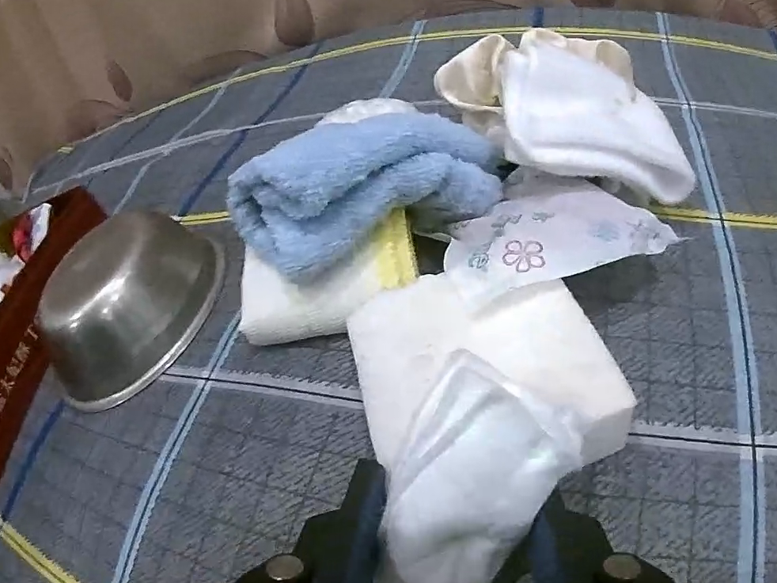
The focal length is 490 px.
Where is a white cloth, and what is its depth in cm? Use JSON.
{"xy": [488, 450], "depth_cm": 9.3}
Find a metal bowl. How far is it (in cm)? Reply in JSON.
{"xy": [132, 293], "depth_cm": 18.6}
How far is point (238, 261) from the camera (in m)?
0.230
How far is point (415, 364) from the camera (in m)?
0.138
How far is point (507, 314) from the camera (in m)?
0.143
